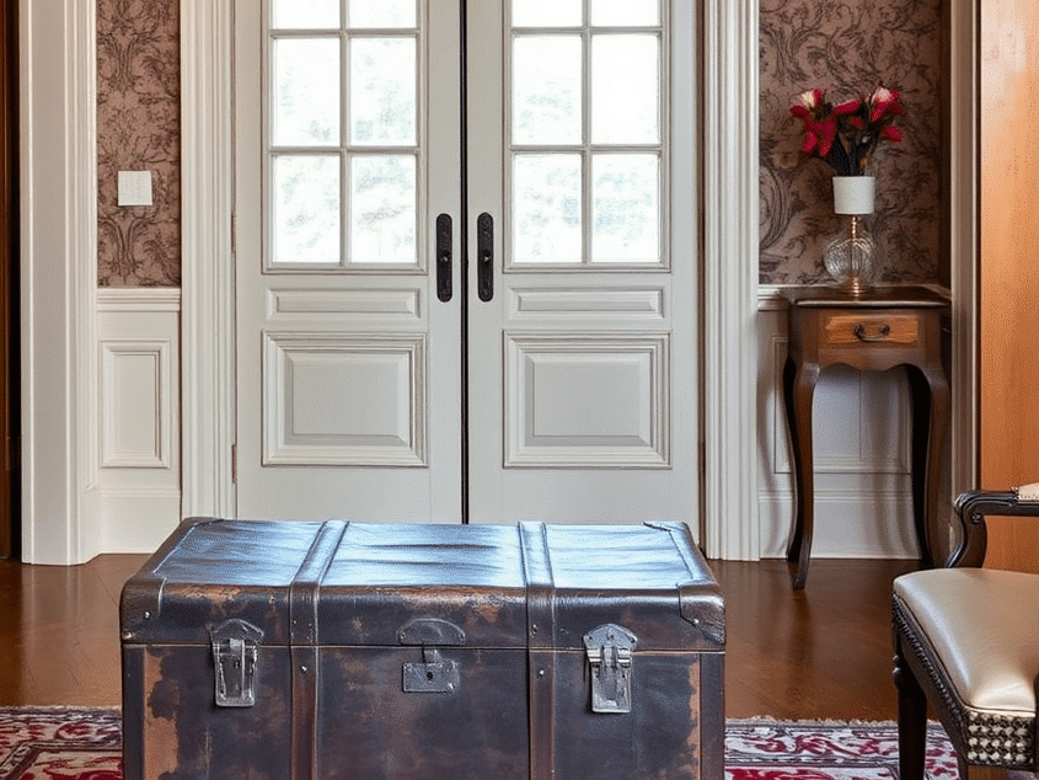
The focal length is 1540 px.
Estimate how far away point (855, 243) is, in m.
4.87
